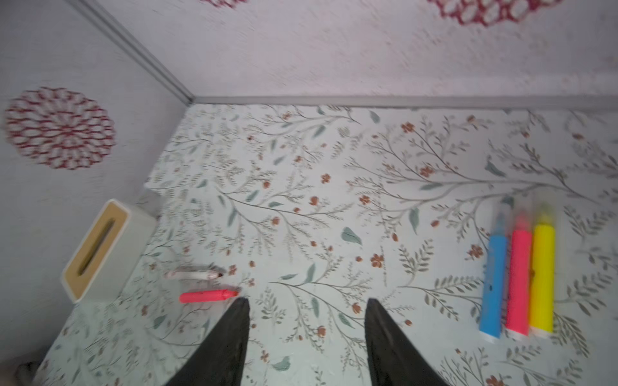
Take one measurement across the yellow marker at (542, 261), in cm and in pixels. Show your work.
Physical span ≈ 12.5 cm
Edges: (540, 336), (544, 202)
Apparent span = √((544 − 540)² + (336 − 202)²) = 134 px
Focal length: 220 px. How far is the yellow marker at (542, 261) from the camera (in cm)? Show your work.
Depth = focal length × physical span ÷ apparent span = 220 × 12.5 ÷ 134 = 20.5 cm
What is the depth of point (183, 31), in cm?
45.4
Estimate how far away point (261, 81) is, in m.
0.502
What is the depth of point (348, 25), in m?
0.321
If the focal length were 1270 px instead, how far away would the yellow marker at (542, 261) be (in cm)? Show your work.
Depth = focal length × physical span ÷ apparent span = 1270 × 12.5 ÷ 134 = 118.5 cm
